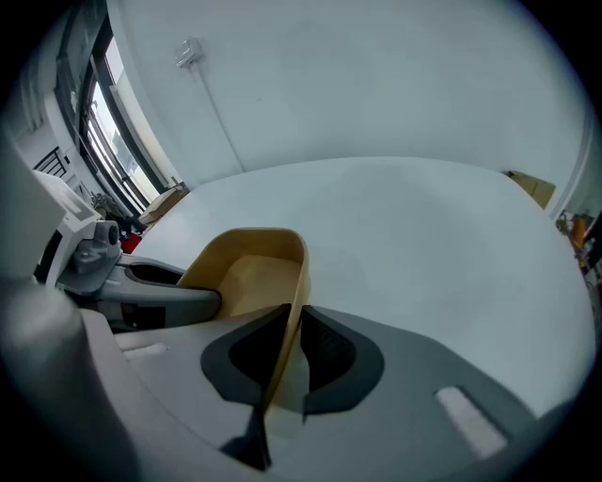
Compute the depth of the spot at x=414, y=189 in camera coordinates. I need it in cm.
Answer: About 18.7 centimeters.
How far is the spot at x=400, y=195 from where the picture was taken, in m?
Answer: About 0.188 meters.
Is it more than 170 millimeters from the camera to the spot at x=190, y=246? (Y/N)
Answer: Y.
